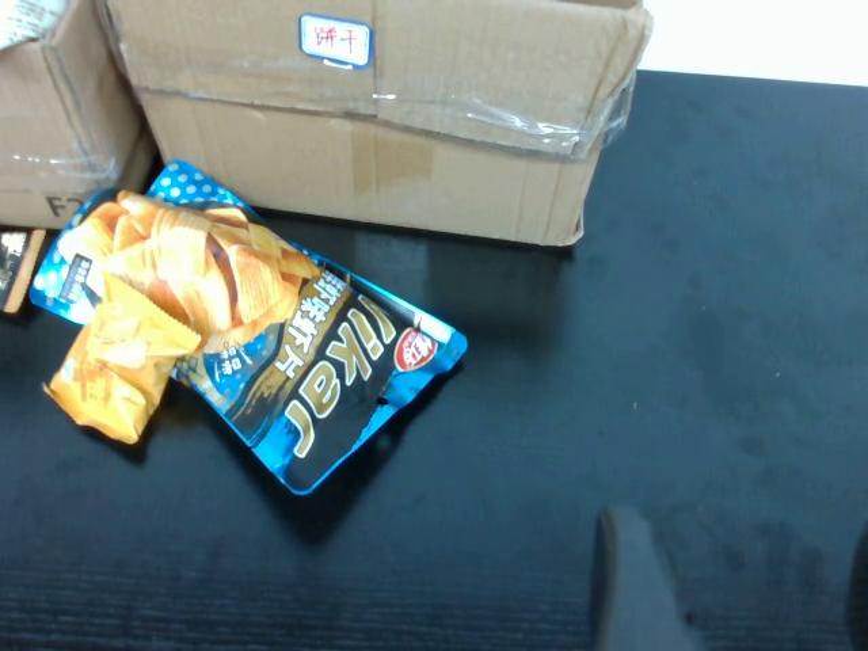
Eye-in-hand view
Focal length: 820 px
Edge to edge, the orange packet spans 55 mm.
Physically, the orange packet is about 81 mm in length.
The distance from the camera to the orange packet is 466 mm.
